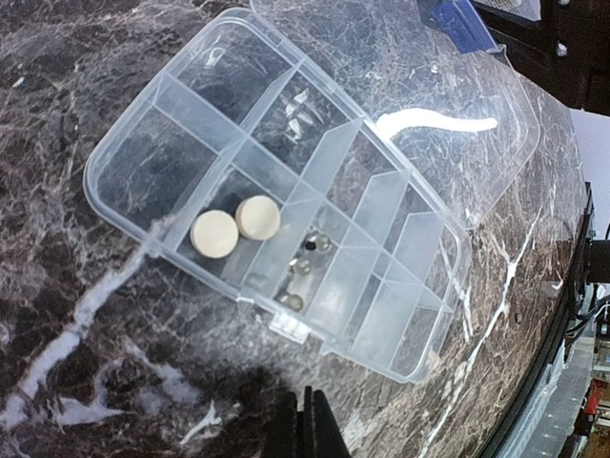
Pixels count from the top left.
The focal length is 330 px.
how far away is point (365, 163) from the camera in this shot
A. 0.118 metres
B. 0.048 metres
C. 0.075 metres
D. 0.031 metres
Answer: A
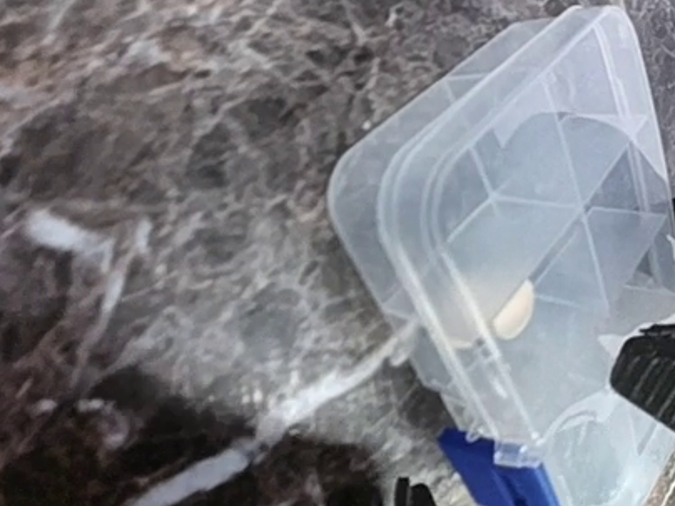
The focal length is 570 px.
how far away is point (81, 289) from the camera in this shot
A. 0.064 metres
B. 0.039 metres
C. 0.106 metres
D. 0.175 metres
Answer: A
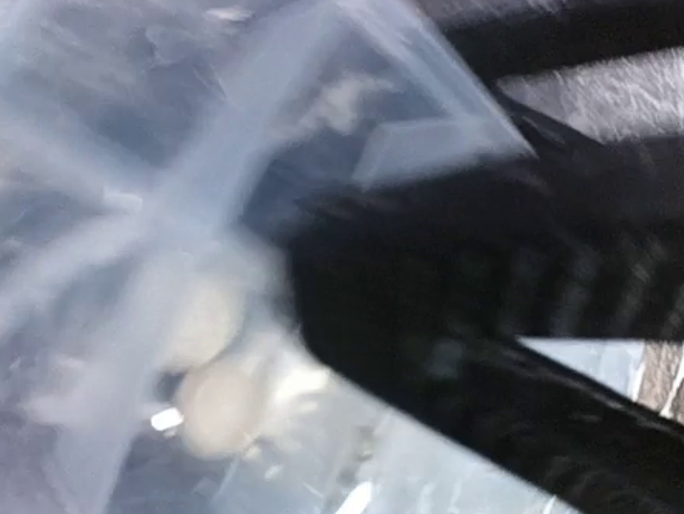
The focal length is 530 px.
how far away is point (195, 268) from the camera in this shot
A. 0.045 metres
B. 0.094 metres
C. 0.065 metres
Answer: C
